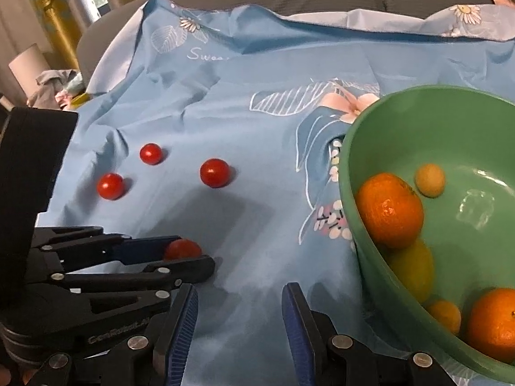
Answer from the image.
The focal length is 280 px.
<question>For a 70 millimetres opening, is the red tomato at x=214, y=172 narrow enough?</question>
<answer>yes</answer>
<question>Length of the straight line joining the light blue flower-printed cloth at x=237, y=85 and the red tomato at x=214, y=172? Use mm.</question>
<answer>199</answer>
<question>From the camera's point of view, is the red tomato at x=214, y=172 or the yellow-green fruit at x=413, y=267 farther away?</question>
<answer>red tomato</answer>
<question>Where along the depth axis is the light blue flower-printed cloth at x=237, y=85, counting from the camera? Use mm.</question>
<answer>368</answer>
